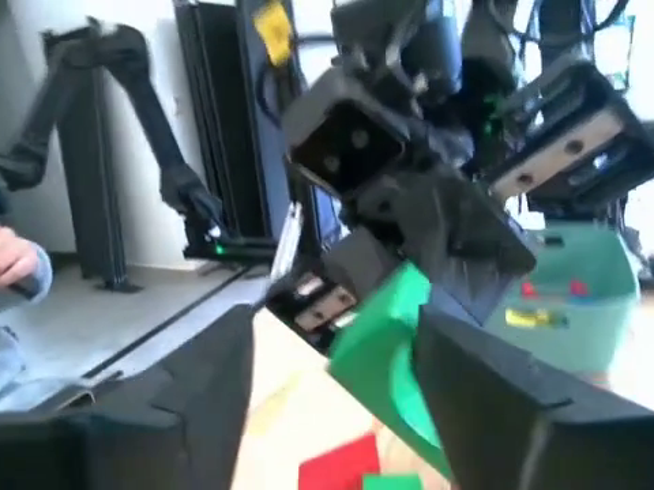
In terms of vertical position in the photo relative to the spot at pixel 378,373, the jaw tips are further up.
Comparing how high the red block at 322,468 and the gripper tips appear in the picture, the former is lower.
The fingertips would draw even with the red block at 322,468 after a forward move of 5.9 in.
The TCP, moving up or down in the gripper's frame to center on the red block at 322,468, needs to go 8.3 in down.
